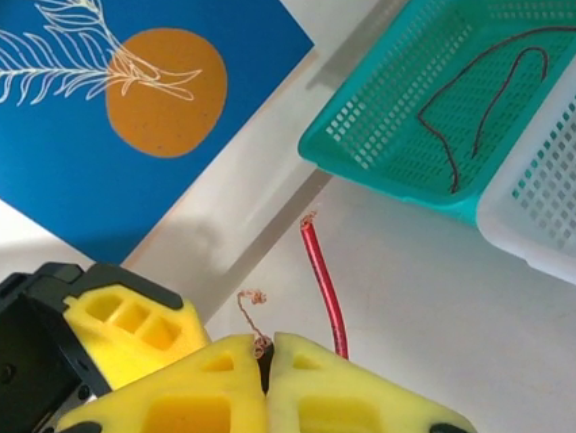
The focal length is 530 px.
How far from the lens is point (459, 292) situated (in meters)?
0.53

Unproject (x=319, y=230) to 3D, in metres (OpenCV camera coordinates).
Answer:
(0.041, 0.018, 0.700)

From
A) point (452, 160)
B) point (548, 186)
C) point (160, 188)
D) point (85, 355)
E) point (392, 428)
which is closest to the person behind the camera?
point (392, 428)

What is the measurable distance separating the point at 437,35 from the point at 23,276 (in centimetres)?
64.2

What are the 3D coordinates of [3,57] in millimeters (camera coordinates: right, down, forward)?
(-308, -172, 545)

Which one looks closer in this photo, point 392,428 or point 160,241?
point 392,428

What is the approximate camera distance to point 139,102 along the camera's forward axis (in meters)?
0.63

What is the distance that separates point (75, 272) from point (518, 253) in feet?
1.05

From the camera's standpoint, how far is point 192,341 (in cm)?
16.6

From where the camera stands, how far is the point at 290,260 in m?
0.70

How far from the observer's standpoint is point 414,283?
0.57 m

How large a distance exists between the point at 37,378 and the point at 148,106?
50.3 cm

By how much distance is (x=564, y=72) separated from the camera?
1.511 feet

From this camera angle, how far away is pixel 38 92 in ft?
1.89

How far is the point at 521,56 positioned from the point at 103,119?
51.4 centimetres

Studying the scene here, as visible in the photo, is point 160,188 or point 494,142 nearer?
point 494,142

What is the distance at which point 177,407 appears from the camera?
7.4 cm

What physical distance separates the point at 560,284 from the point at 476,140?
205 millimetres

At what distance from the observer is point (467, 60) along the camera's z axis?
0.70 metres

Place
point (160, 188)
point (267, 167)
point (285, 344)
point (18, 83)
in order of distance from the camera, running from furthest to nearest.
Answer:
point (267, 167) > point (160, 188) > point (18, 83) > point (285, 344)

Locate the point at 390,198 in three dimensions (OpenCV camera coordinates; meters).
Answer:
(0.124, -0.023, 0.657)

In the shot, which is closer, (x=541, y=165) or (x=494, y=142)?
(x=541, y=165)

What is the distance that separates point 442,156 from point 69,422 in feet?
2.02
